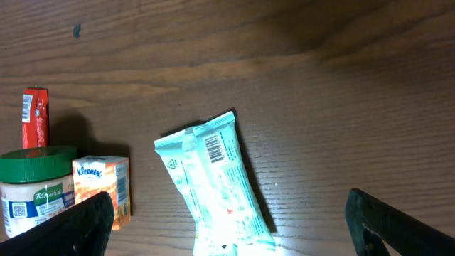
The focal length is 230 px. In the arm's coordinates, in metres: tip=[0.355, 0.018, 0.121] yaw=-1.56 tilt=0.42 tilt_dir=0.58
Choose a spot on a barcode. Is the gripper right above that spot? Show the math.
Barcode: at (212, 141)
Spot straight below the gripper: (257, 153)
Gap right in the picture ≈ -0.040 m
Gap up in the picture ≈ 0.012 m
Picture right, in the arm's axes = (cos(yaw), sin(yaw)) = (cos(-1.56), sin(-1.56)) = (0.011, -1.000)
Picture up, in the arm's axes = (-sin(yaw), cos(yaw)) = (1.000, 0.011)
Move = gap right · picture right + gap up · picture up = -0.040 · (0.011, -1.000) + 0.012 · (1.000, 0.011) = (0.012, 0.040) m
Target = tip + move = (0.355, 0.018) + (0.012, 0.040) = (0.367, 0.058) m
Distance to move = √(0.012² + 0.040²) = 0.042 m
Lined up (within 0.02 m)? 0.042 ≥ 0.02, so no
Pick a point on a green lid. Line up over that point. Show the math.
Green lid: at (35, 164)
Spot straight below the gripper: (257, 153)
Gap right in the picture ≈ -0.207 m
Gap up in the picture ≈ -0.013 m
Picture right, in the arm's axes = (cos(yaw), sin(yaw)) = (cos(-1.56), sin(-1.56)) = (0.011, -1.000)
Picture up, in the arm's axes = (-sin(yaw), cos(yaw)) = (1.000, 0.011)
Move = gap right · picture right + gap up · picture up = -0.207 · (0.011, -1.000) + (-0.013) · (1.000, 0.011) = (-0.015, 0.207) m
Target = tip + move = (0.355, 0.018) + (-0.015, 0.207) = (0.340, 0.225) m
Distance to move = √((-0.015)² + 0.207²) = 0.208 m
Already lined up (within 0.02 m)? 0.208 ≥ 0.02, so no
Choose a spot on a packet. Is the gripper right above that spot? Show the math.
Packet: at (35, 99)
Spot straight below the gripper: (257, 153)
Gap right in the picture ≈ -0.260 m
Gap up in the picture ≈ 0.051 m
Picture right, in the arm's axes = (cos(yaw), sin(yaw)) = (cos(-1.56), sin(-1.56)) = (0.011, -1.000)
Picture up, in the arm's axes = (-sin(yaw), cos(yaw)) = (1.000, 0.011)
Move = gap right · picture right + gap up · picture up = -0.260 · (0.011, -1.000) + 0.051 · (1.000, 0.011) = (0.048, 0.261) m
Target = tip + move = (0.355, 0.018) + (0.048, 0.261) = (0.403, 0.279) m
Distance to move = √(0.048² + 0.261²) = 0.265 m
Lined up (within 0.02 m)? 0.265 ≥ 0.02, so no
